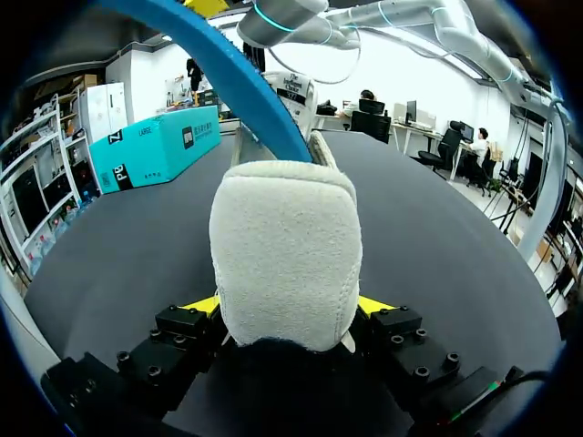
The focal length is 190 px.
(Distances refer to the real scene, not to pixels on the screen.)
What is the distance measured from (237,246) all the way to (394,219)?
0.791 ft

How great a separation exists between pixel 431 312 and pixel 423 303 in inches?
0.50

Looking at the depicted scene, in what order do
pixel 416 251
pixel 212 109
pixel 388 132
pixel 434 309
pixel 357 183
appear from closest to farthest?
pixel 434 309 < pixel 416 251 < pixel 357 183 < pixel 212 109 < pixel 388 132

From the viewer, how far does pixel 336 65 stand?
7.185 ft

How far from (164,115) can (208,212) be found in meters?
0.264

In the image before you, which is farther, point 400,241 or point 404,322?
point 400,241

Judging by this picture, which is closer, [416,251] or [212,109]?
[416,251]

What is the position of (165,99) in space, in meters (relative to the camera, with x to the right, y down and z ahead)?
(-2.240, -2.226, 2.381)

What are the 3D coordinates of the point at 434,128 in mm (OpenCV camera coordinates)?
(2910, -1896, 2687)

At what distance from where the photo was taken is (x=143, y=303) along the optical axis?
130mm

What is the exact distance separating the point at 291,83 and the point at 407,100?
3820 millimetres

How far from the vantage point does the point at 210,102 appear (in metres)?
2.206

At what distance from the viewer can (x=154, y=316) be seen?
0.123m

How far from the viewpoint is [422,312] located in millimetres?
124

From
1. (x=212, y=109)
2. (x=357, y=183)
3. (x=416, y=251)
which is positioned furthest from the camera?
(x=212, y=109)

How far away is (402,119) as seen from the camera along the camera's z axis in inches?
101.00

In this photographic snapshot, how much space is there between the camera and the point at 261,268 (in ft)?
0.207

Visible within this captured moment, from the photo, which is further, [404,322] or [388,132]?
[388,132]

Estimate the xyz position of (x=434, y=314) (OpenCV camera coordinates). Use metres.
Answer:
(0.127, 0.081, 0.120)

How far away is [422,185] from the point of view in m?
0.349

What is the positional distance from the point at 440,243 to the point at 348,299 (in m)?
0.218

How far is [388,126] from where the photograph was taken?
175.0 centimetres

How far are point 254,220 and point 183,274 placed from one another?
0.489ft
